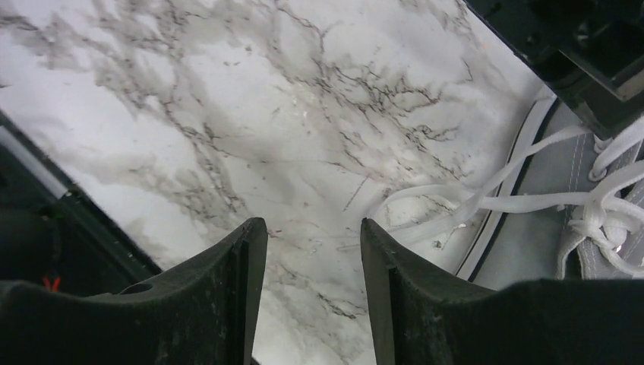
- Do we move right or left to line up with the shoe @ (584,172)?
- Right.
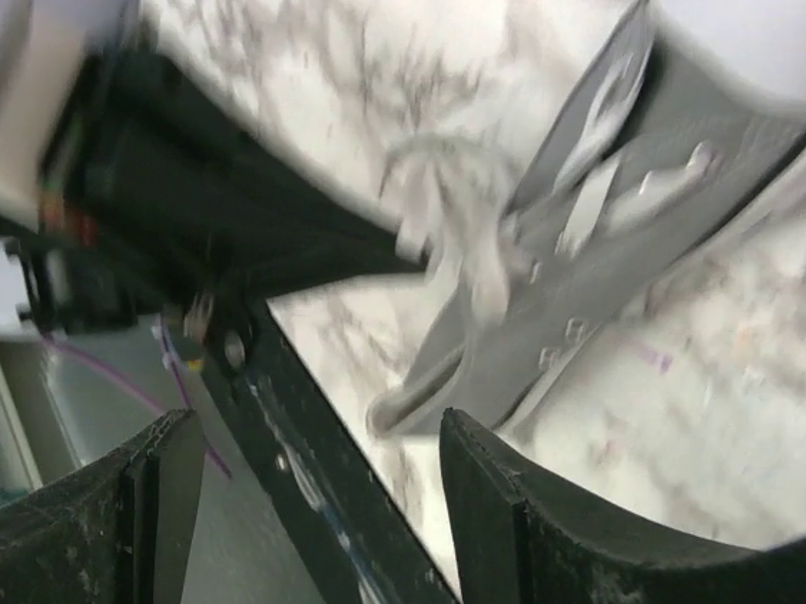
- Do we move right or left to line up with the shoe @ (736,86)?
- Right.
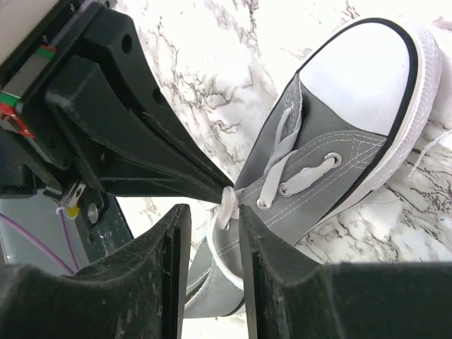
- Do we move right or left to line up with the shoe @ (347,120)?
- Right.
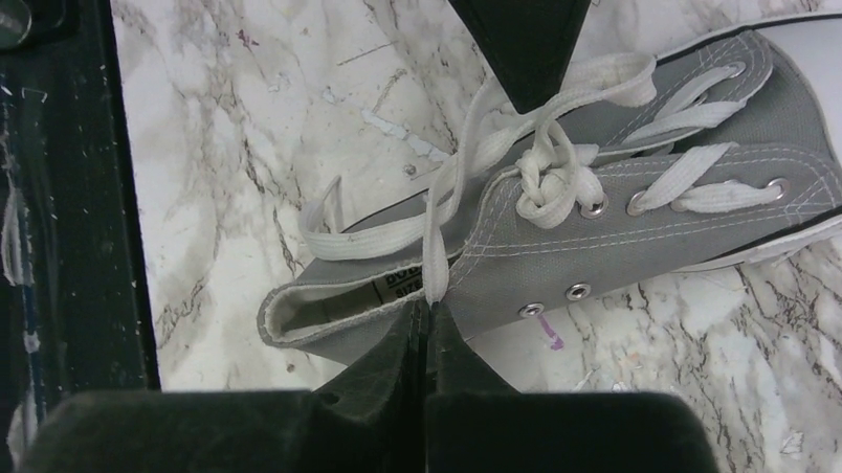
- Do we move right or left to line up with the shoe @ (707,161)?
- Right.
